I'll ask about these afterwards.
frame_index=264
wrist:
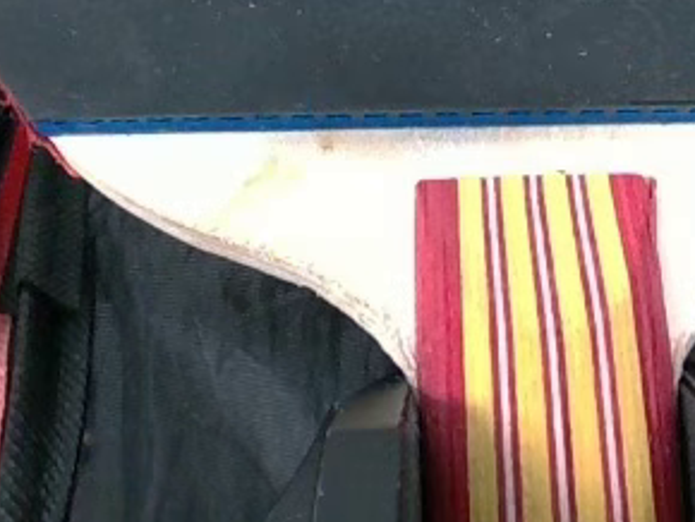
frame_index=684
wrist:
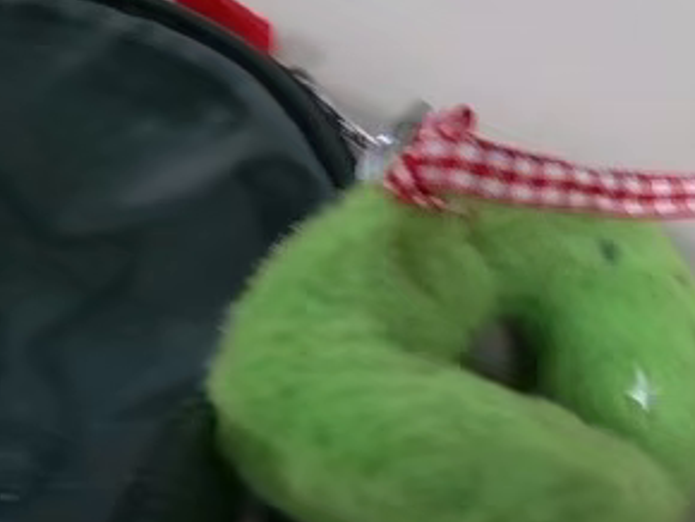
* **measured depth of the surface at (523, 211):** 0.12 m
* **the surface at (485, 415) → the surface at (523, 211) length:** 0.04 m
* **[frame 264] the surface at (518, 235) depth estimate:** 0.09 m
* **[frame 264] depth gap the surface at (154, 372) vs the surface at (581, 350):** 0.04 m
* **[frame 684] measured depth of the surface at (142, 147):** 0.16 m
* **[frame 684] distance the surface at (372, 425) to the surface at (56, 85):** 0.11 m
